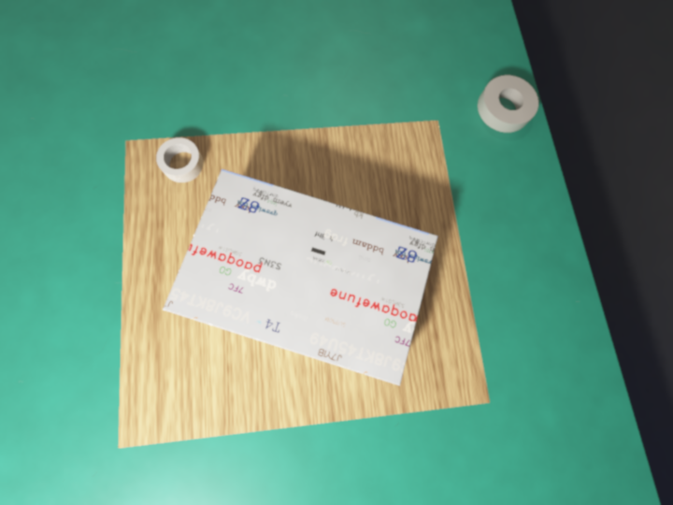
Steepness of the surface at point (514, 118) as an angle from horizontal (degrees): 0
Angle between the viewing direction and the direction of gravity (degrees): 14
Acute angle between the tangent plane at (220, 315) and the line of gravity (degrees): 90
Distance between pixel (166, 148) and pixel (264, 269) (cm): 20.1
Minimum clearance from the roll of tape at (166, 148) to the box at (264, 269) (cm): 4.9
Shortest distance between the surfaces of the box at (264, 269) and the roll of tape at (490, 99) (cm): 19.3
